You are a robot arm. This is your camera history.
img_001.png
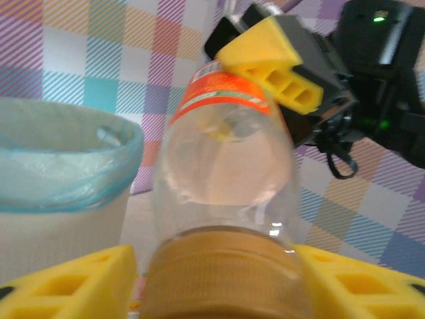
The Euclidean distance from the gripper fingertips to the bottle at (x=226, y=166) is 3 centimeters.
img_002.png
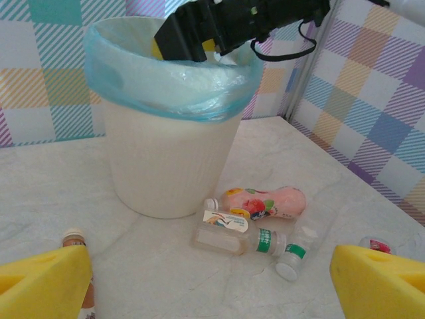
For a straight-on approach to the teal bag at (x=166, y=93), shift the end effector 5 centimeters to the left and 1 centimeter up.
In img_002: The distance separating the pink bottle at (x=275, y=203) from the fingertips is 43 centimeters.
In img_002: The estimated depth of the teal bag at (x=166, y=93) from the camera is 31 centimeters.
